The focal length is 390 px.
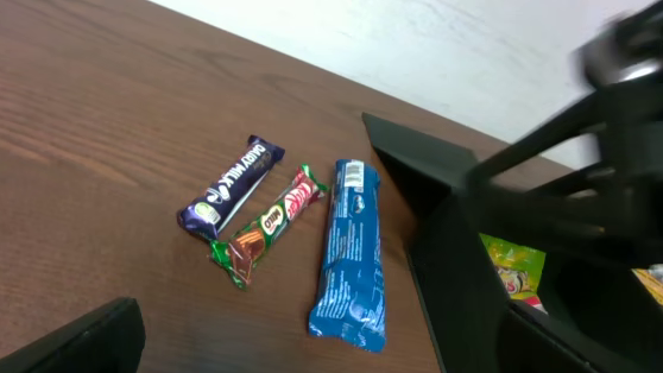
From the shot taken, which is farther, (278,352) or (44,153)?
(44,153)

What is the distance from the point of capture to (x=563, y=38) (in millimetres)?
637

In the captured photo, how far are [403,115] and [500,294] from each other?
1.348 ft

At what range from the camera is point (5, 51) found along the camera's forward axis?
334mm

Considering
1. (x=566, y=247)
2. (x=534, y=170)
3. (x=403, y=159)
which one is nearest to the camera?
(x=566, y=247)

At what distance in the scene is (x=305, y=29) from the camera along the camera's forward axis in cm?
58.5

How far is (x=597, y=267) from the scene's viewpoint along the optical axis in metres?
0.38

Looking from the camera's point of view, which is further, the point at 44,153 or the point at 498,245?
the point at 498,245

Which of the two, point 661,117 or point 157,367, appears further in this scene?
point 157,367

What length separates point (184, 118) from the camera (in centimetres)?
37.8

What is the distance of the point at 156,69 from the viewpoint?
41.7 cm

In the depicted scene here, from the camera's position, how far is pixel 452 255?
308 millimetres

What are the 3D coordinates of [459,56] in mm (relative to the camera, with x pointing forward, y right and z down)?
(639, 209, -214)

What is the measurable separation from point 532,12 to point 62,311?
27.47 inches

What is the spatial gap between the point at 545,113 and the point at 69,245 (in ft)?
2.53

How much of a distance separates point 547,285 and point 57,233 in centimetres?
45.0

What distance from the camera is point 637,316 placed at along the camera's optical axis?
0.34 meters

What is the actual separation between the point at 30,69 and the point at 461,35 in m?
0.57

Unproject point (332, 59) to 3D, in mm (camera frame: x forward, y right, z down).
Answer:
(621, 0, -204)

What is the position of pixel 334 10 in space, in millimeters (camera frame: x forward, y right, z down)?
(572, 4, -263)

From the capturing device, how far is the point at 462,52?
2.084 ft

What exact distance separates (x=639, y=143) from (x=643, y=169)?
0.01 m

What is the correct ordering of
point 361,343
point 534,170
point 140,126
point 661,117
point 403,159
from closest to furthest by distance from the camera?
point 661,117, point 361,343, point 140,126, point 403,159, point 534,170
